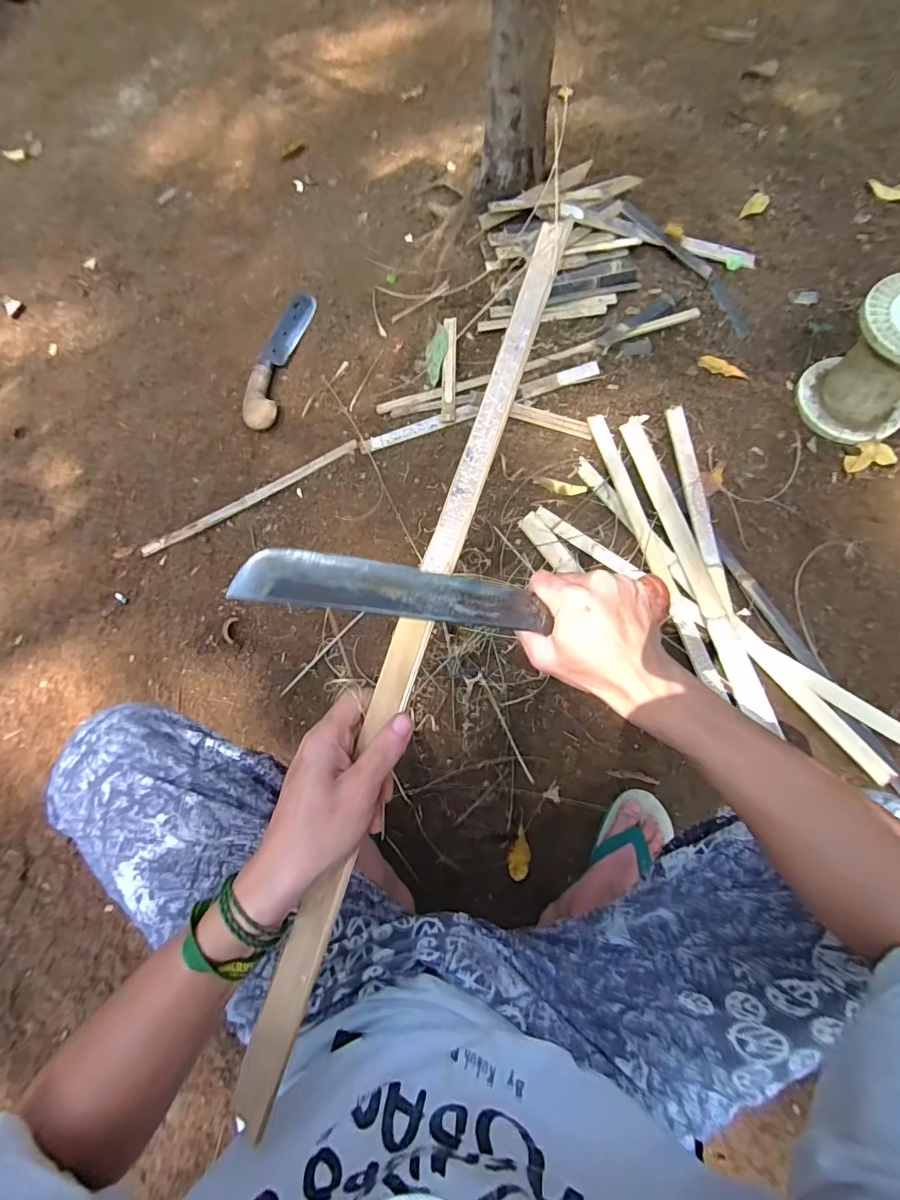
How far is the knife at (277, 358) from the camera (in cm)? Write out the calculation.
Opposite edges: (301, 294), (252, 430)
Real size across the view ~ 32.2 cm
Size in the image = sqrt((301 - 252)**2 + (430 - 294)**2) = 145 px
Focal length ~ 490 px
Depth = focal length * real size / size in the image = 490 * 32.2 / 145 = 108.8 cm
